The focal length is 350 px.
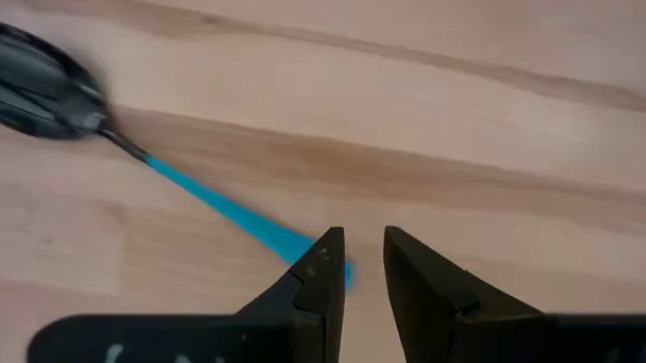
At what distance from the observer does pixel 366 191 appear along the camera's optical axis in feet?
0.591

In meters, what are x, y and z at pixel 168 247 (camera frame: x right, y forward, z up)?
(-0.081, 0.182, -0.035)

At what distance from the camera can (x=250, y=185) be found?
0.584 feet

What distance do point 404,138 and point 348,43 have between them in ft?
0.181

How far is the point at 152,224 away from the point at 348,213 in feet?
0.335

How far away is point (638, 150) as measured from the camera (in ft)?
0.595

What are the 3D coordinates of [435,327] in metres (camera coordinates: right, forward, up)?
(0.021, 0.063, -0.027)

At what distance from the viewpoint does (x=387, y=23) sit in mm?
168

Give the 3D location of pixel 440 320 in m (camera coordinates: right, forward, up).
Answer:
(0.021, 0.062, -0.025)

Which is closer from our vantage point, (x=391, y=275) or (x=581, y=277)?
(x=391, y=275)

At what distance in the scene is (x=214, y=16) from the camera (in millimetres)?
165

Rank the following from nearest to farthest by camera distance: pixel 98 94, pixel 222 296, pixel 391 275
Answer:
pixel 391 275 < pixel 98 94 < pixel 222 296

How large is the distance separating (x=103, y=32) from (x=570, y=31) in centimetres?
23.0

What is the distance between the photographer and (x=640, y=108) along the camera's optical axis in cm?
17.8

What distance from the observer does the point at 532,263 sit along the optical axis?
19.0cm

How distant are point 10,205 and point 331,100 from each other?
0.561 feet

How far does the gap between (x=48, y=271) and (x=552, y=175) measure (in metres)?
0.273

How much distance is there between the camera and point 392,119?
17.5 cm

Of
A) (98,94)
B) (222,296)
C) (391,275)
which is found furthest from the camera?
(222,296)

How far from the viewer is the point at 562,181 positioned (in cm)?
18.3

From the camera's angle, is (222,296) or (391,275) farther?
(222,296)

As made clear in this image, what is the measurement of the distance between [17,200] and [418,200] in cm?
20.5

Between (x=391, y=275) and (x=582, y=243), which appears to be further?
(x=582, y=243)
